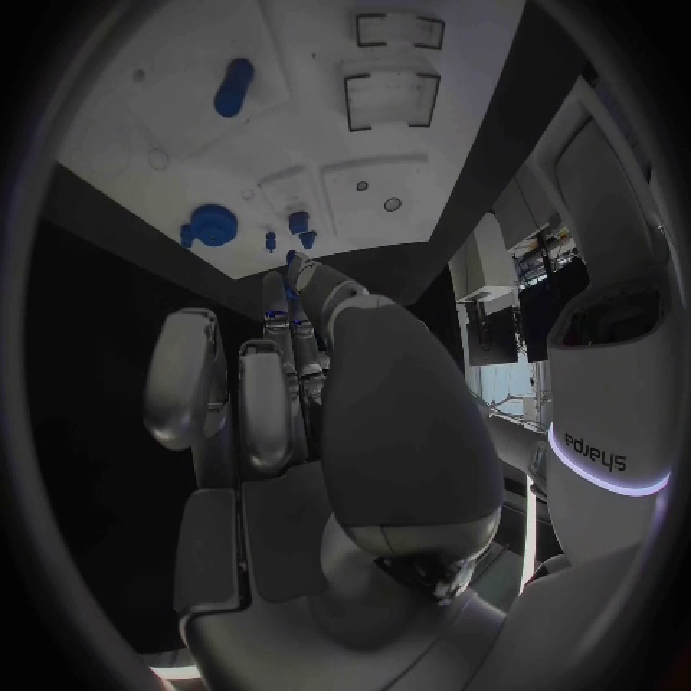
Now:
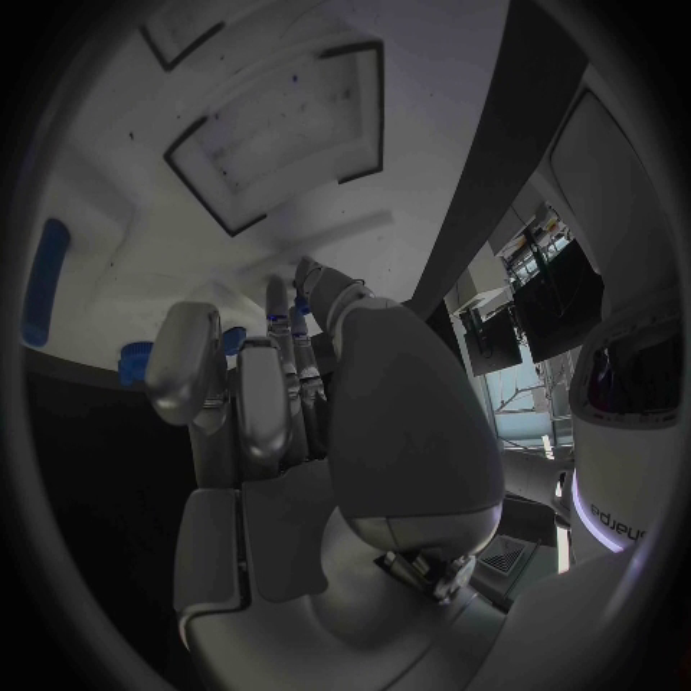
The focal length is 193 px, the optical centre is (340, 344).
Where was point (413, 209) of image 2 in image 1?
[440, 159]
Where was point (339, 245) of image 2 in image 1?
[392, 166]
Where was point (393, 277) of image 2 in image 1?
[419, 210]
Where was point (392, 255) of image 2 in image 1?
[421, 189]
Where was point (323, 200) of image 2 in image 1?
[391, 135]
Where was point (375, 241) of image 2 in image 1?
[413, 171]
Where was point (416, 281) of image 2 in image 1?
[434, 223]
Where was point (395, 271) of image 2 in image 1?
[421, 204]
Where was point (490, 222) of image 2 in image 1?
[493, 189]
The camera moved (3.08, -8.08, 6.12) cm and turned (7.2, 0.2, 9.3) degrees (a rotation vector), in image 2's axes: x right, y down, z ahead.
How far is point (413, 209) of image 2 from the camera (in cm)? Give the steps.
Match in image 1: (440, 159)
Lens distortion: too large to triangulate
Estimated depth: about 11.3 cm
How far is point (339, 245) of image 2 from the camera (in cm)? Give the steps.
Match in image 1: (392, 166)
Lens distortion: too large to triangulate
Estimated depth: about 11.8 cm
